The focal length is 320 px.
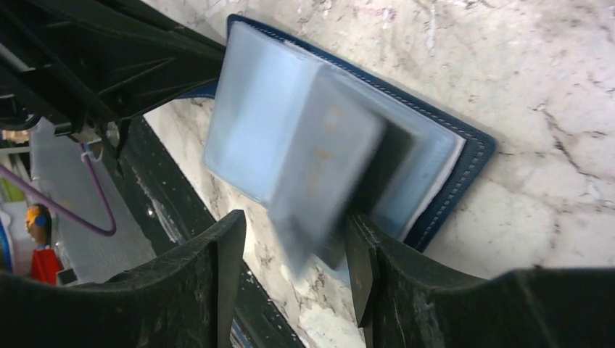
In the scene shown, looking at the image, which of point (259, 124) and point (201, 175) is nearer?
point (259, 124)

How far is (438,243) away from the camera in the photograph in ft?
0.466

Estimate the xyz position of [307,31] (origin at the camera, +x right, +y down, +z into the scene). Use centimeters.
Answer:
(-0.1, -7.7, 16.6)

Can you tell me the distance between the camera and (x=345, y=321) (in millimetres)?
187

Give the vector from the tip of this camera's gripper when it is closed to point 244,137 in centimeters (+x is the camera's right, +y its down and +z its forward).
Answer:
(-3.3, -4.2, 4.5)

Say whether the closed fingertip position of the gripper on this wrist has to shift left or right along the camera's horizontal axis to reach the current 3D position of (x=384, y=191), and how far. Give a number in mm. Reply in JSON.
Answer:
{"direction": "right", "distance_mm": 41}

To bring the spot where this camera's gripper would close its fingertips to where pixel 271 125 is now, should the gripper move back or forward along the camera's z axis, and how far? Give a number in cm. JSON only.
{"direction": "forward", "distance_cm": 3.2}

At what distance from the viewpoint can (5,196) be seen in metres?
1.804

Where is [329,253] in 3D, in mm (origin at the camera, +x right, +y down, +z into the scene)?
(10, 41, 167)

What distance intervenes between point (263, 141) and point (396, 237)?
0.309ft

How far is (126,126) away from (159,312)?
1.093 feet

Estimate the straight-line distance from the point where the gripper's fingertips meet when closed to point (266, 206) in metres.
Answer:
0.055

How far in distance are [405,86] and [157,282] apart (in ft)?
0.397

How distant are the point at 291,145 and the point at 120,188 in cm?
31.1

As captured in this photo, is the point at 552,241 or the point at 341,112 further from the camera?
the point at 341,112

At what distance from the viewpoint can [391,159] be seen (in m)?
0.139

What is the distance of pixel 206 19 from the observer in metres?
0.220

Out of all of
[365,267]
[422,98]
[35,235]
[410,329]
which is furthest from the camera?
[35,235]

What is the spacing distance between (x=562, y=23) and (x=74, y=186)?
641mm

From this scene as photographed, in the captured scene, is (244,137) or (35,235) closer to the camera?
(244,137)

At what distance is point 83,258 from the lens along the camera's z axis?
1.895 ft

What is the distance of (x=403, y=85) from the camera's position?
13.9cm

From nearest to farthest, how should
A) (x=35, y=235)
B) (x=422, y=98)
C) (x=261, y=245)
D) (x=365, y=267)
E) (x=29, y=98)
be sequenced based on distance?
1. (x=365, y=267)
2. (x=422, y=98)
3. (x=29, y=98)
4. (x=261, y=245)
5. (x=35, y=235)

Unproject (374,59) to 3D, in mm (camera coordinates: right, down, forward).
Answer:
(30, -54, 146)

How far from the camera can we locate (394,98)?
0.137 meters

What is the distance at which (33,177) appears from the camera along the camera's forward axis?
732 millimetres

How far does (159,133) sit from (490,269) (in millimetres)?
286
